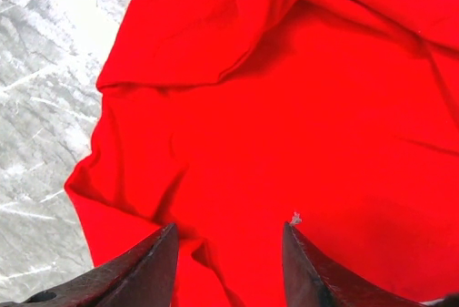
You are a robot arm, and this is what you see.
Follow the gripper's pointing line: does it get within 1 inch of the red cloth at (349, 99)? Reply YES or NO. NO
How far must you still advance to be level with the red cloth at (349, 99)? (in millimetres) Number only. 85
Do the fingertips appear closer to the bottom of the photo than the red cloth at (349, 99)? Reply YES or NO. YES
